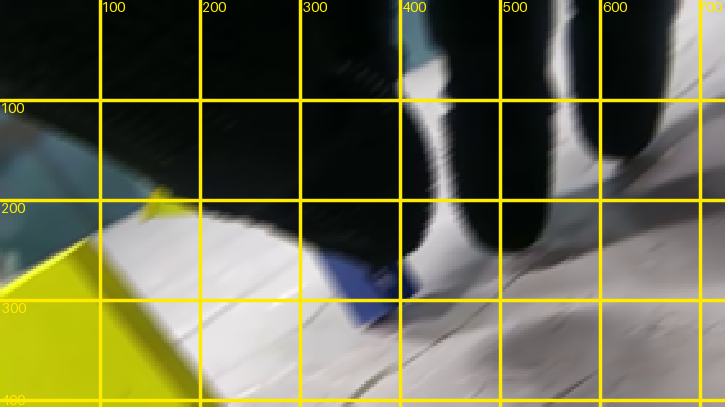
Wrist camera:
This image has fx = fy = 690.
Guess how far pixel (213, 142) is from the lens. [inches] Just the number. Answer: 2.7
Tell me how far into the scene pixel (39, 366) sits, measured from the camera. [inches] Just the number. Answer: 3.2
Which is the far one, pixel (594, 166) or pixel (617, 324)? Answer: pixel (594, 166)
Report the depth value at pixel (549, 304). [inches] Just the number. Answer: 3.8
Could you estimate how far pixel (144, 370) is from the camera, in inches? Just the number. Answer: 3.2
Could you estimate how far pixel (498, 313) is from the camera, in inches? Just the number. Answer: 4.0
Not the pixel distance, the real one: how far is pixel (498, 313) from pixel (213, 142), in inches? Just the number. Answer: 2.1
